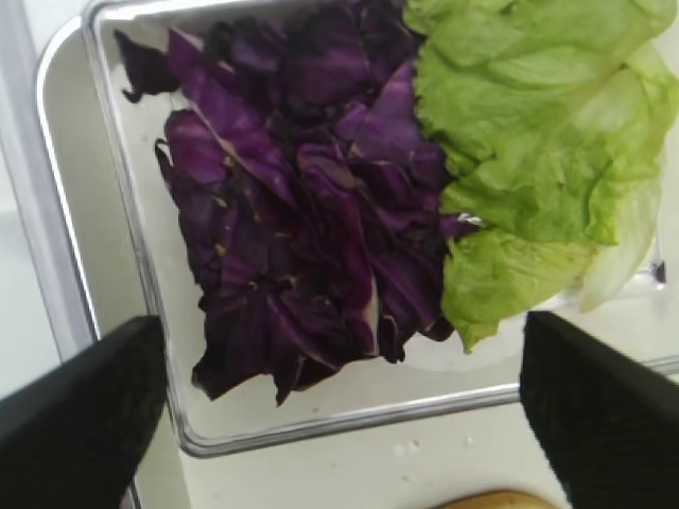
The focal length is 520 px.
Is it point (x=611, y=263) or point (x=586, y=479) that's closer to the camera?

point (x=586, y=479)

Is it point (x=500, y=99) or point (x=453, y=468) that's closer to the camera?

point (x=500, y=99)

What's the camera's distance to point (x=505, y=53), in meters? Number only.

0.164

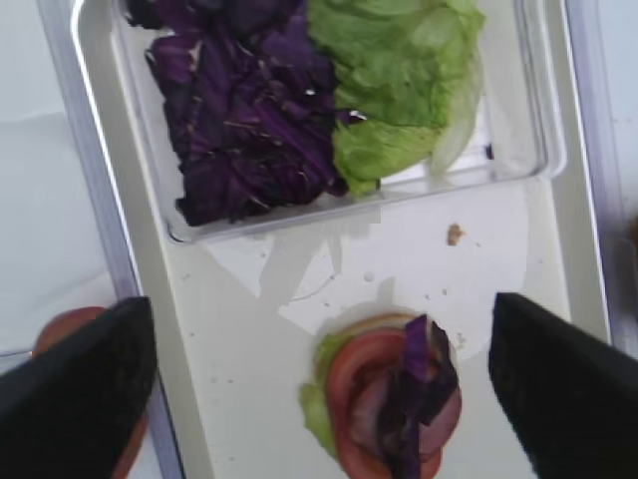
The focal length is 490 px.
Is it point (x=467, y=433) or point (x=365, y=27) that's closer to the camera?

point (x=365, y=27)

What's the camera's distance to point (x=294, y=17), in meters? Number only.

0.251

